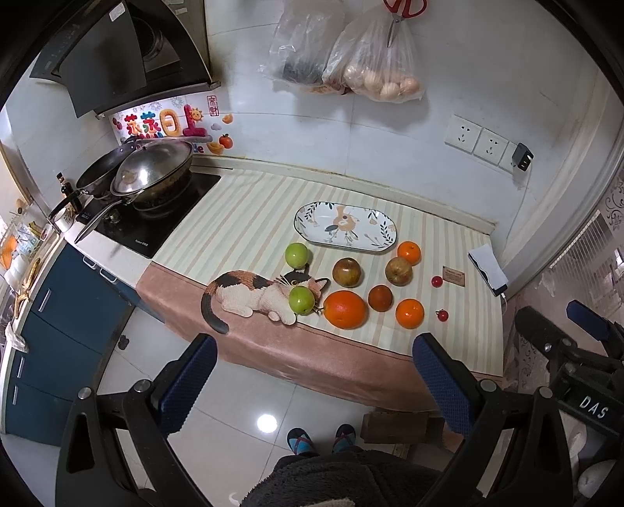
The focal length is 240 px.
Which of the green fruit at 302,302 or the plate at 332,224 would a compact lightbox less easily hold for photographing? the plate
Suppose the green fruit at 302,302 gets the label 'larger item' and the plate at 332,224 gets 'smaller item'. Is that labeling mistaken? yes
